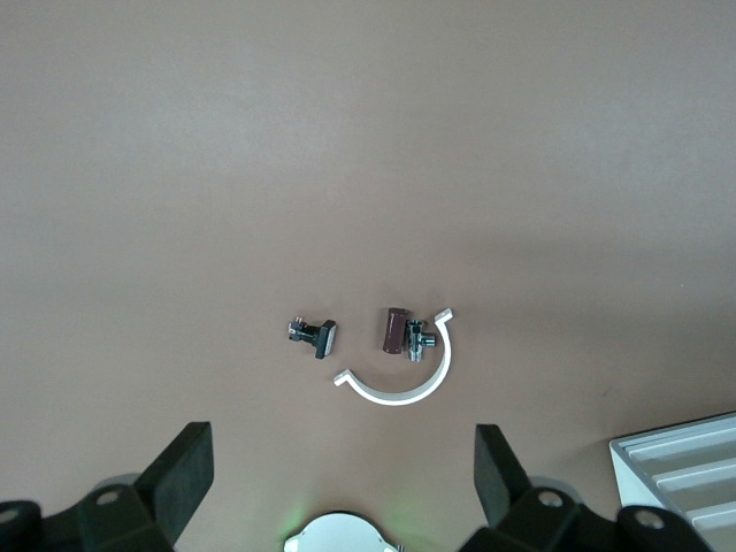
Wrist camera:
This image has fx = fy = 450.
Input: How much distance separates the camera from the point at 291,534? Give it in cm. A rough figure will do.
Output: 74
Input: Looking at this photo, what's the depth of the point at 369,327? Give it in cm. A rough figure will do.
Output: 65
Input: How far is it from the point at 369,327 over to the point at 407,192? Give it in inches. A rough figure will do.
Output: 8
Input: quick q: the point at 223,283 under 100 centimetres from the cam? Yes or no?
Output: yes
